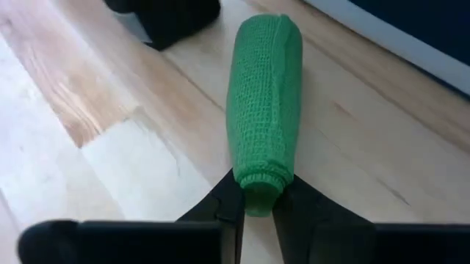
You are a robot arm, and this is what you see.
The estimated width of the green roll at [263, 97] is 32 mm.
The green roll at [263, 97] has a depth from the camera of 99 mm.
